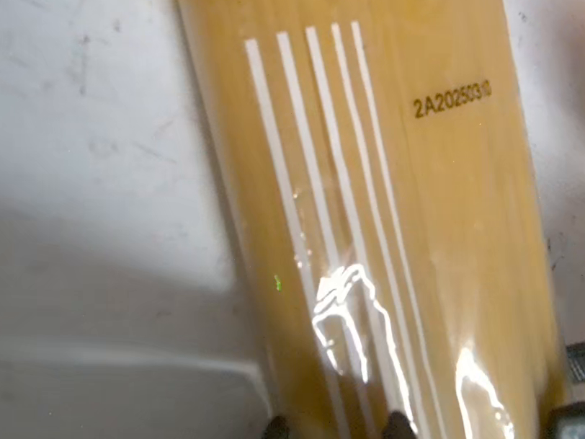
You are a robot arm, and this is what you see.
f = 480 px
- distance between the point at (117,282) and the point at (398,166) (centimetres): 5.7
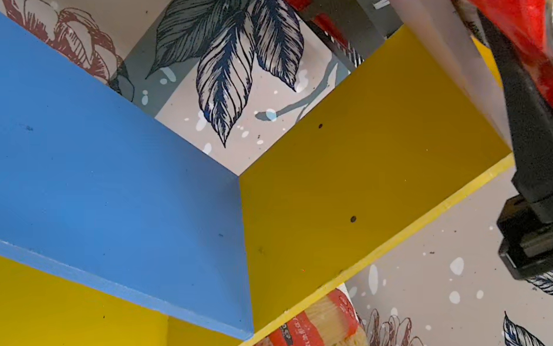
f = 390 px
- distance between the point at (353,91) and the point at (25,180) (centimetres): 30.0
